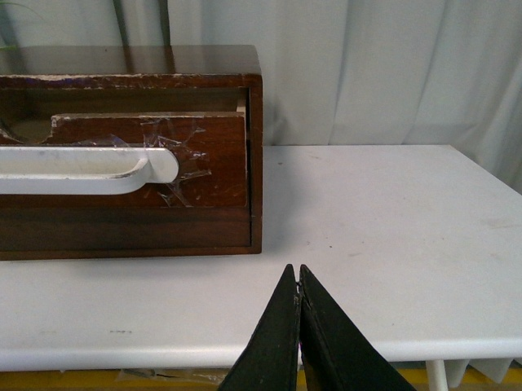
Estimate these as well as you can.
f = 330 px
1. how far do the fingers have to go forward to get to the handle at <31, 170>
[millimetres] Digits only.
151
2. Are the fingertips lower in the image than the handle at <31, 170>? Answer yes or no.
Yes.
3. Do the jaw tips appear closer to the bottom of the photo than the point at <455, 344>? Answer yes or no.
No.
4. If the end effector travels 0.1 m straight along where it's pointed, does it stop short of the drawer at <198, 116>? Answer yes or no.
Yes.
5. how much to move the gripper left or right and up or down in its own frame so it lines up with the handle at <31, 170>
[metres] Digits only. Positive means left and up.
(0.187, -0.036)
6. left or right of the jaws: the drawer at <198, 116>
left
